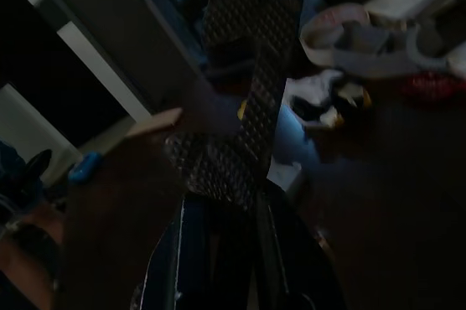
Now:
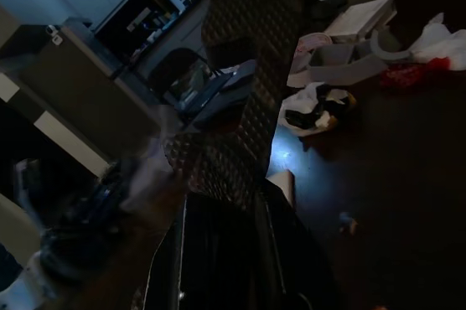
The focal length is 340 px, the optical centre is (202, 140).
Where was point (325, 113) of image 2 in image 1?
[333, 109]
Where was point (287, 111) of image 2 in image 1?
[294, 97]
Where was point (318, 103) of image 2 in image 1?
[328, 96]
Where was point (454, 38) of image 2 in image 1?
out of view
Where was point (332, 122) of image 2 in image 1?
[337, 122]
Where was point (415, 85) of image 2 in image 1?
[440, 101]
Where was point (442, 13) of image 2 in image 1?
out of view
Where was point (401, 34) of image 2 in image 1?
[449, 29]
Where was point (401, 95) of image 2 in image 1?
[420, 108]
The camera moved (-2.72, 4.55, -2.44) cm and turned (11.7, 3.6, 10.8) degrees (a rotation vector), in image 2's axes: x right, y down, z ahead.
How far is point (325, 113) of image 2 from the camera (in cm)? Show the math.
In image 1: (333, 109)
Lens distortion: small
With the camera's turn undone = (333, 109) rotated by (-11.7, -3.6, -10.8) degrees = (307, 157)
Shift in y = 157 - 113 = 44 px
Pixels from centre = 157 - 140 = 17 px
Depth = (focal length * move down - pixels from centre * move ahead) / shift = (340 * 4.55 - 17 * (-2.44)) / 44 = (1547 - (-41.48)) / 44 = 1588.48 / 44 = 36.1 cm
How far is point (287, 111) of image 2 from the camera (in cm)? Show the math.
In image 1: (294, 97)
Lens distortion: small
With the camera's turn undone = (294, 97) rotated by (-11.7, -3.6, -10.8) degrees = (268, 152)
Shift in y = 152 - 111 = 41 px
Pixels from centre = 152 - 140 = 12 px
Depth = (focal length * move down - pixels from centre * move ahead) / shift = (340 * 4.55 - 12 * (-2.44)) / 41 = (1547 - (-29.28)) / 41 = 1576.28 / 41 = 38.4 cm
